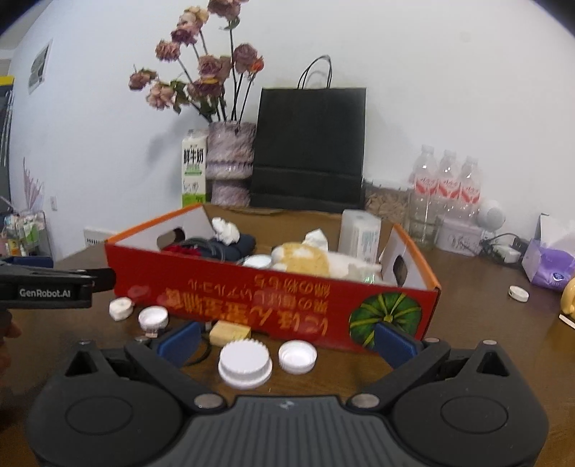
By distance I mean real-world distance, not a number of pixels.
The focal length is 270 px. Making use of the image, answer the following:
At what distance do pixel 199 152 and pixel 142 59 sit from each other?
57.1cm

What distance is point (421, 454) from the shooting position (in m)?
0.04

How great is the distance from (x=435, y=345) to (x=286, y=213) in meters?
0.37

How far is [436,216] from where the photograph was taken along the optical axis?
536 millimetres

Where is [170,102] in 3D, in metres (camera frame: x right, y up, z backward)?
(-0.296, 0.392, -0.539)

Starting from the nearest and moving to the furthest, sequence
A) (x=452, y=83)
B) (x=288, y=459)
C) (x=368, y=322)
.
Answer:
(x=288, y=459) < (x=368, y=322) < (x=452, y=83)

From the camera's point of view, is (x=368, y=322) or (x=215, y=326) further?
(x=215, y=326)

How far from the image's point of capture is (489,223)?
534 millimetres

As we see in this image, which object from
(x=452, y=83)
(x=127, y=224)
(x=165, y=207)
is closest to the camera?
(x=452, y=83)

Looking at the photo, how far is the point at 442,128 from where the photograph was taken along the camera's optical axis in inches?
21.53

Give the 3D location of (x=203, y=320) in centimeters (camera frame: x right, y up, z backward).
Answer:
(-8.2, -5.9, -24.6)

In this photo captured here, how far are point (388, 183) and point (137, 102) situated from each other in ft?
3.05

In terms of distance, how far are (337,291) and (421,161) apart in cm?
54.2

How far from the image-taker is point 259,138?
593mm

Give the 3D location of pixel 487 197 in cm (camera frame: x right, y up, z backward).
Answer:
(53.5, 16.8, -56.2)

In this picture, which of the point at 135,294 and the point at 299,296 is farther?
the point at 135,294

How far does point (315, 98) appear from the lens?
52.8 cm

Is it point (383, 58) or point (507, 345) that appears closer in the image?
point (507, 345)

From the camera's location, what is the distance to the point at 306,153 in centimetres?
57.5

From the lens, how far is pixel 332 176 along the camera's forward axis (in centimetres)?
57.1

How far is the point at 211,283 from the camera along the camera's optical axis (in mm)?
225

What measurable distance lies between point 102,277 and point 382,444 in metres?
0.21

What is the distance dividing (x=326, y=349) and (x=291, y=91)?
0.57 meters
